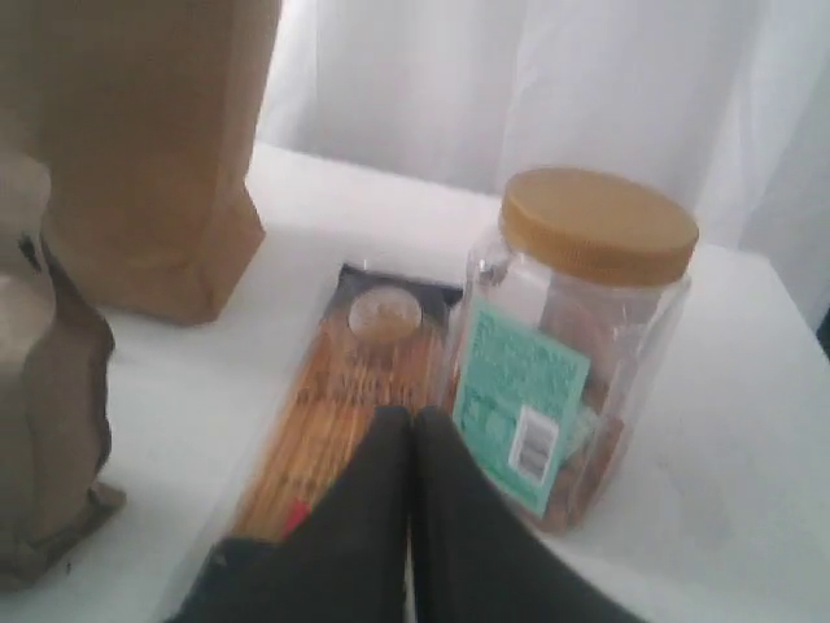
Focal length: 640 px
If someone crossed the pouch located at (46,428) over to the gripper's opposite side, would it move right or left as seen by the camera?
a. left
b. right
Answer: b. right
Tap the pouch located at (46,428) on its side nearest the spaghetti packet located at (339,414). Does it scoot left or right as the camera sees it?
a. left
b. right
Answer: a. left
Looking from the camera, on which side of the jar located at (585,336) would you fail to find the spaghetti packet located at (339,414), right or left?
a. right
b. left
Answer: a. right
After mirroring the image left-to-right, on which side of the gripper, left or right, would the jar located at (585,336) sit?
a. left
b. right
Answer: a. left
